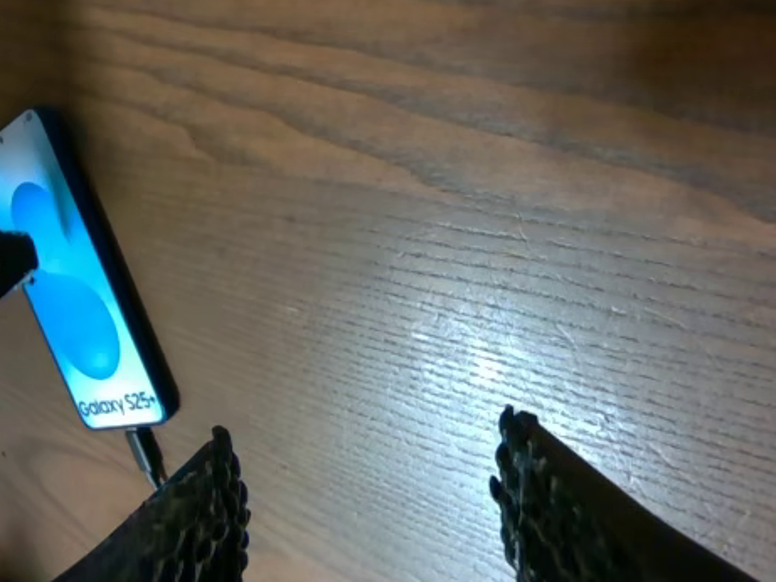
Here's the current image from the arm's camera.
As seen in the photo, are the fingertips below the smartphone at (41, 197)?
Yes.
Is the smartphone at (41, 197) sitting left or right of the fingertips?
Left.
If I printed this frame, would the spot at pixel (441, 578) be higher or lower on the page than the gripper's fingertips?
Lower.
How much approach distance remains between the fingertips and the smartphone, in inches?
Roughly 6.9in.
